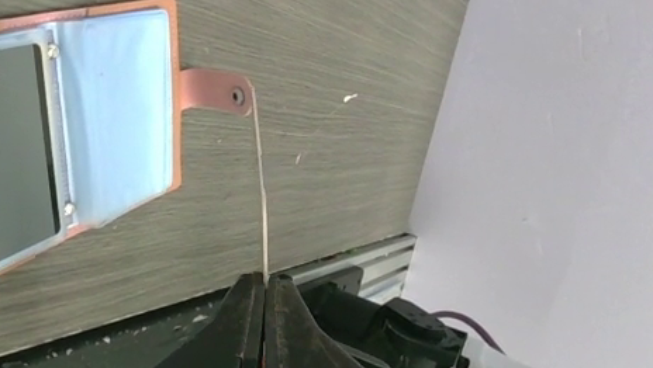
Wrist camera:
<question>Depth to the holder near [116, 107], please.</question>
<answer>27.8 cm</answer>
<question>camera to point [563, 101] distance pls</question>
<answer>76.4 cm</answer>
<question>Need depth of point [268, 162] from the camera.</question>
<answer>43.9 cm</answer>
<question>From the camera's point of view, which is nearer: point [600, 7] or point [87, 285]?</question>
<answer>Point [87, 285]</answer>
<question>Would you say point [552, 233] lies more than 100 cm from where the camera is?</question>
<answer>No</answer>
